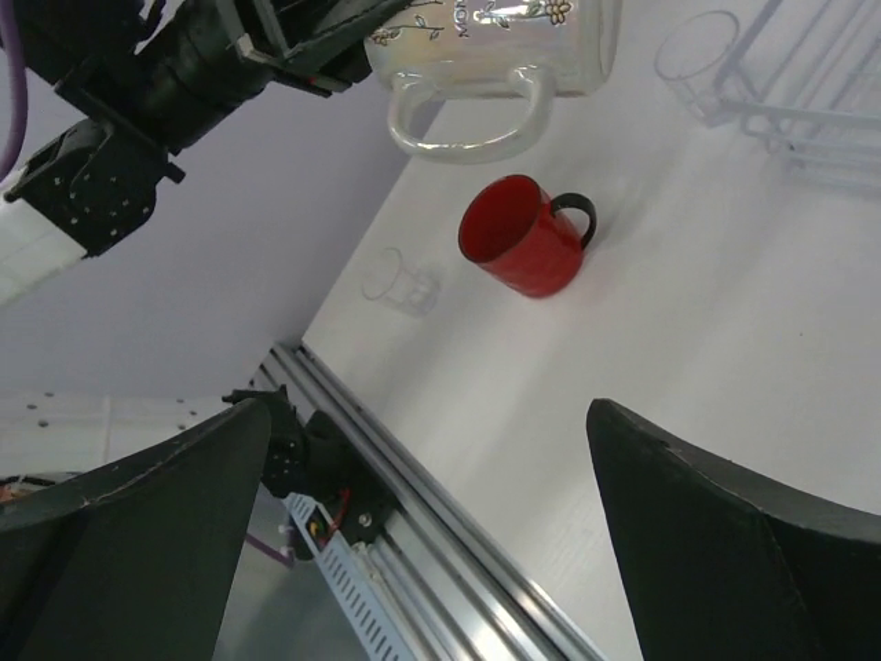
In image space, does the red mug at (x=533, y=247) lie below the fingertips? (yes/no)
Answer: no
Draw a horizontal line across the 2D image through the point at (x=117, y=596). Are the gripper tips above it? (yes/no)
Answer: yes
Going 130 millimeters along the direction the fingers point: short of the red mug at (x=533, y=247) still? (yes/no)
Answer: yes
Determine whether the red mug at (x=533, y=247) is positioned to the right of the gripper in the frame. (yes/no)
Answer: yes
